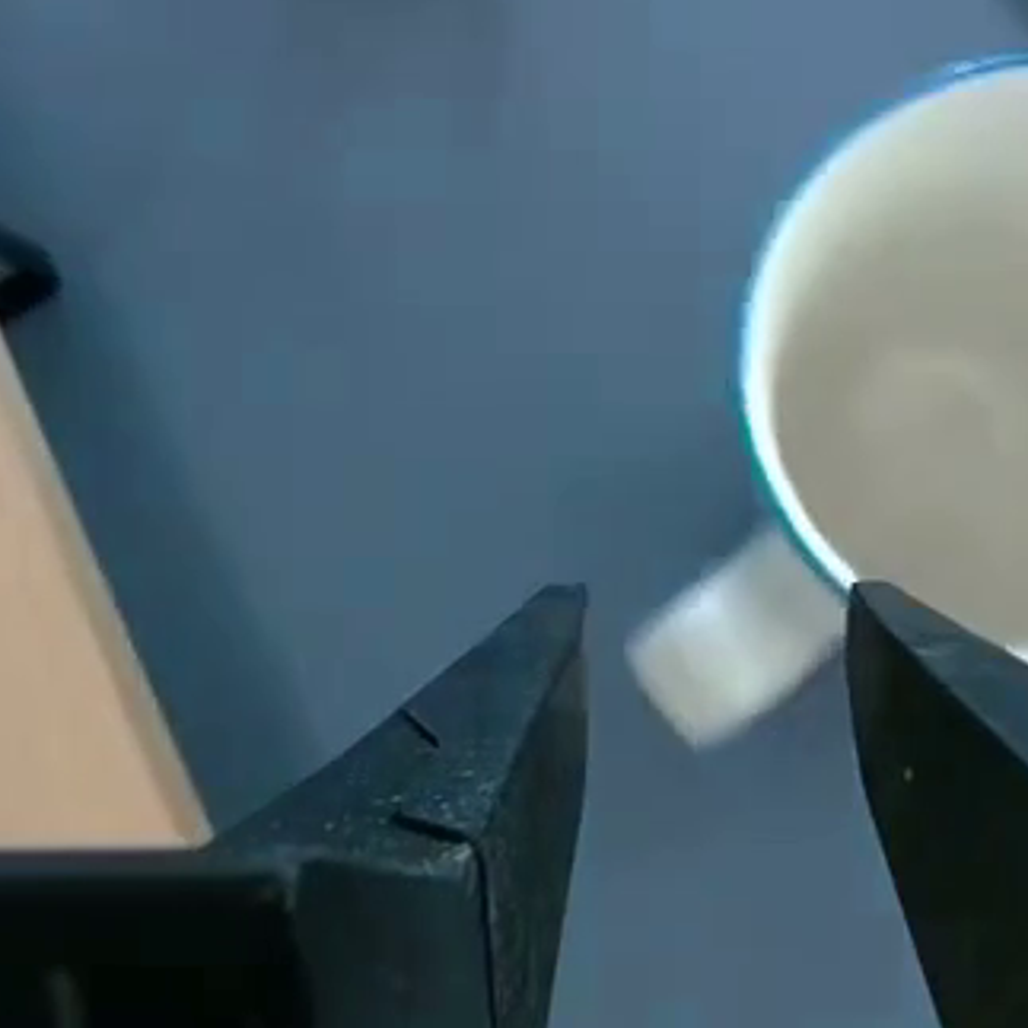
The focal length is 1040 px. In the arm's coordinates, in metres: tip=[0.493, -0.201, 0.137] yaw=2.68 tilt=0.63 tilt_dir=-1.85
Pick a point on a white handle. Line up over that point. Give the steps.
White handle: at (736, 638)
Spot straight below the gripper: (765, 681)
Offset right in the image ≈ -0.004 m
Offset up in the image ≈ 0.007 m
Image right, in the arm's axes = (cos(yaw), sin(yaw)) = (cos(2.68), sin(2.68)) = (-0.895, 0.445)
Image up, in the arm's axes = (-sin(yaw), cos(yaw)) = (-0.445, -0.895)
Move = offset right × image right + offset up × image up = -0.004 × (-0.895, 0.445) + 0.007 × (-0.445, -0.895) = (0.000, -0.008) m
Target = tip + move = (0.493, -0.201) + (0.000, -0.008) = (0.493, -0.209) m
Length of the move = √(0.000² + (-0.008)²) = 0.008 m
Lined up before the move (within 0.02 m)? 0.008 < 0.02, so yes
